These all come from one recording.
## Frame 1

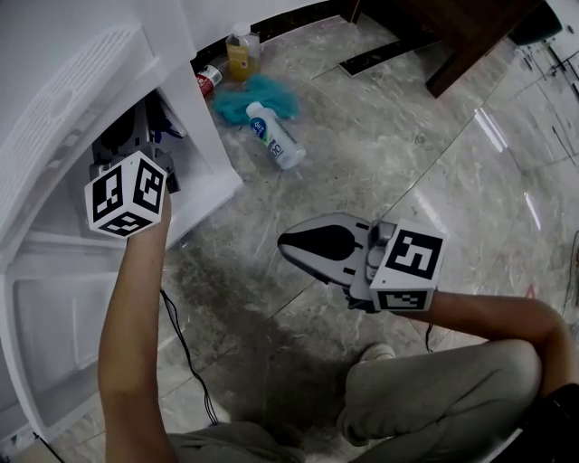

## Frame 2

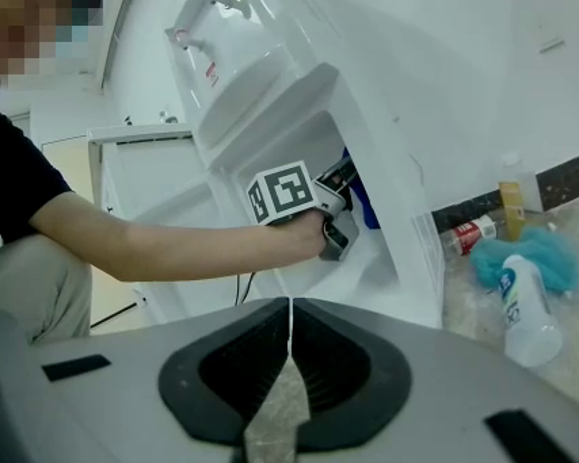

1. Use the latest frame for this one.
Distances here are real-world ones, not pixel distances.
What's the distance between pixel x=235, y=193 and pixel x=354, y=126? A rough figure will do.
0.27 m
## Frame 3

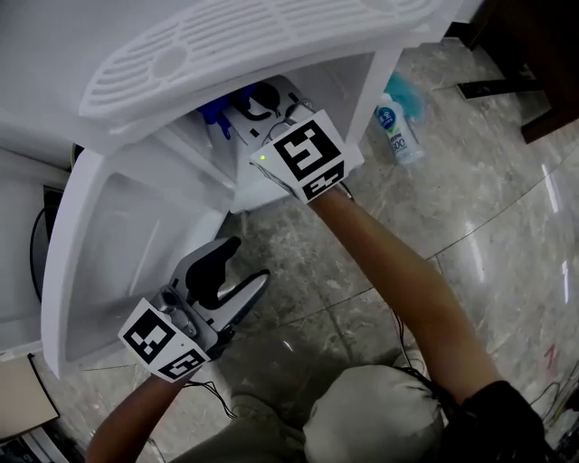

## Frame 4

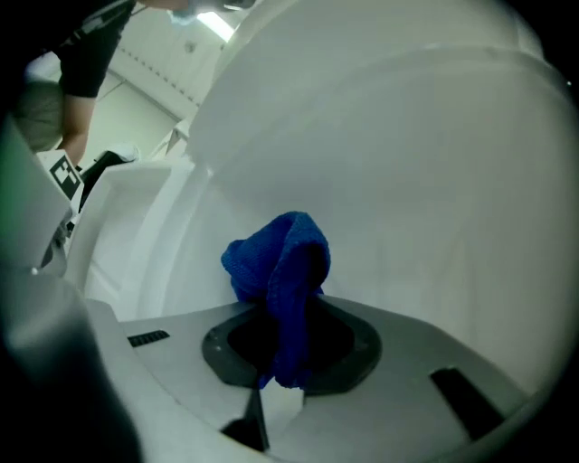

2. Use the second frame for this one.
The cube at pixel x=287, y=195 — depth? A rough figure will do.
0.26 m
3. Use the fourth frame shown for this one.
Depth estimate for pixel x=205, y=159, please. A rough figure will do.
0.12 m
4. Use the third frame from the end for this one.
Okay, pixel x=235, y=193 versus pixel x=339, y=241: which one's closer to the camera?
Pixel x=339, y=241
